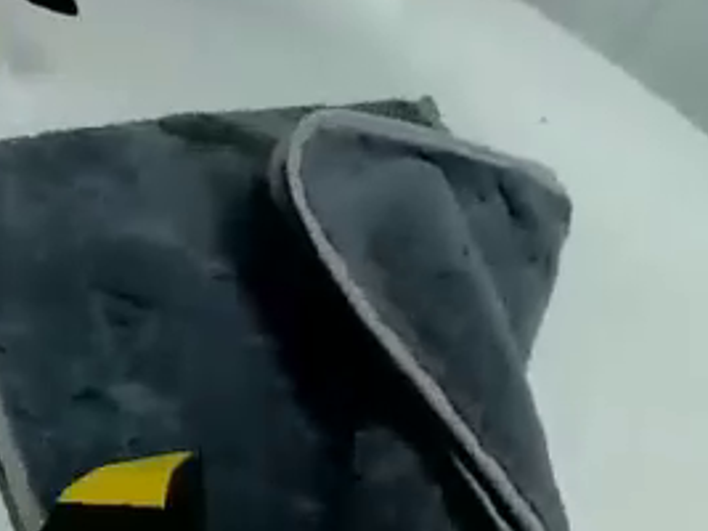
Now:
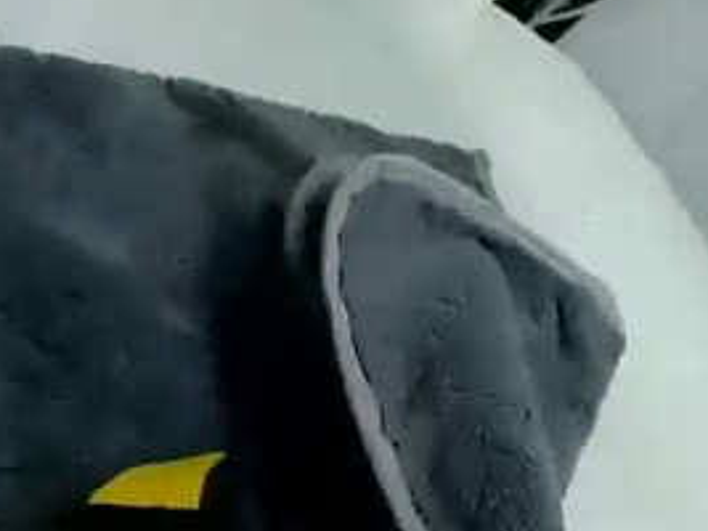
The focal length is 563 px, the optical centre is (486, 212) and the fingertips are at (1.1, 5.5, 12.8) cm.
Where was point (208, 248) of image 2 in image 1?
[222, 220]
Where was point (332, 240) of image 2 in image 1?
[295, 179]
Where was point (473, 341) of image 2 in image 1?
[429, 230]
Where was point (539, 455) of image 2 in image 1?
[495, 302]
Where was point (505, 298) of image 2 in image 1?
[448, 192]
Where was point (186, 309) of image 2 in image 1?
[218, 260]
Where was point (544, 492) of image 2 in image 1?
[502, 329]
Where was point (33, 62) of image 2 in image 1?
[63, 138]
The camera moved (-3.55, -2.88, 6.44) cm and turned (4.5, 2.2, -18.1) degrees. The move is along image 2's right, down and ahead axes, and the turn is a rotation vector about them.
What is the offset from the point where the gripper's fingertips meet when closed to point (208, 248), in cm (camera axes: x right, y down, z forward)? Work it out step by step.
In image 1: (222, 220)
Lens distortion: too large to triangulate
Depth by eye ≈ 16.2 cm
Right of the camera ≈ -8.8 cm
Down from the camera ≈ 1.1 cm
Offset = (right, down, depth) - fingertips = (-8.8, 1.1, 16.2) - (1.1, 5.5, 12.8) = (-9.9, -4.4, 3.4) cm
Between the fingers? no
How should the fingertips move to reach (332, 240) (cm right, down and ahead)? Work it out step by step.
In image 1: (295, 179)
Lens distortion: too large to triangulate
Depth by eye ≈ 14.5 cm
Right of the camera = (x - centre x) × depth / focal length = (332 - 486) × 14.5 / 563 = -4.0 cm
Down from the camera = (y - centre y) × depth / focal length = (240 - 212) × 14.5 / 563 = 0.7 cm
Offset = (right, down, depth) - fingertips = (-4.0, 0.7, 14.5) - (1.1, 5.5, 12.8) = (-5.1, -4.8, 1.7) cm
Between the fingers? no
